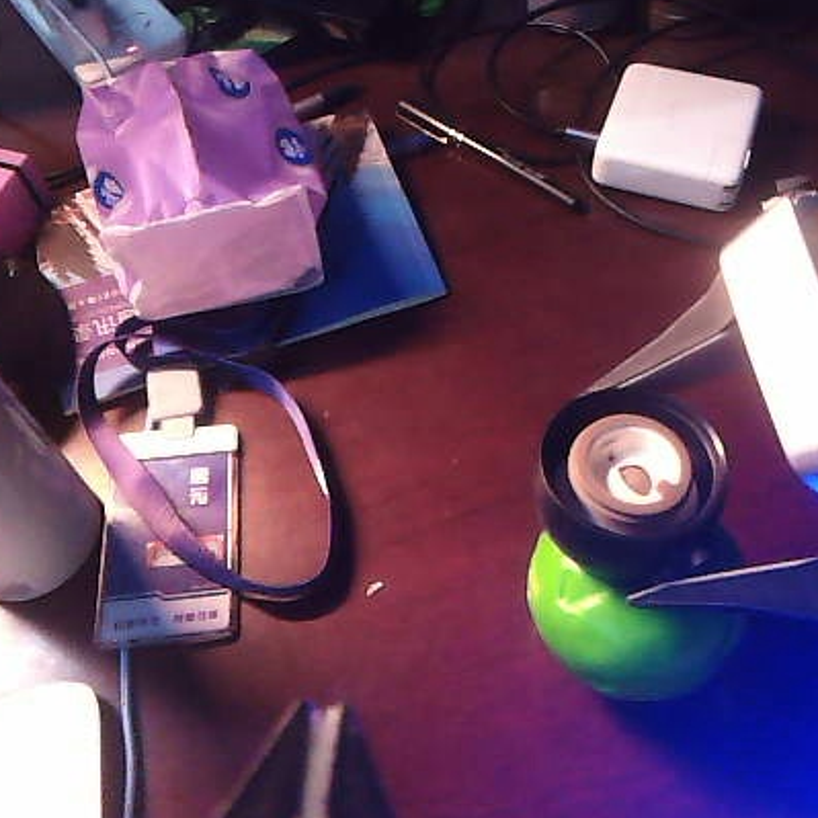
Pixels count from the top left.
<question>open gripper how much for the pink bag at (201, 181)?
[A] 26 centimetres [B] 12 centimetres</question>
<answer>[B] 12 centimetres</answer>
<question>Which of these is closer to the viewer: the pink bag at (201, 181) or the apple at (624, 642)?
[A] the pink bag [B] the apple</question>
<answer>[B] the apple</answer>
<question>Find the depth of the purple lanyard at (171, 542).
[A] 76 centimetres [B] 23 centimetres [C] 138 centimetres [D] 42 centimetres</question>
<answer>[D] 42 centimetres</answer>
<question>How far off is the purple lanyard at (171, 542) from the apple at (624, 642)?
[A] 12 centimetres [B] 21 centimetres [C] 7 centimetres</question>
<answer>[B] 21 centimetres</answer>
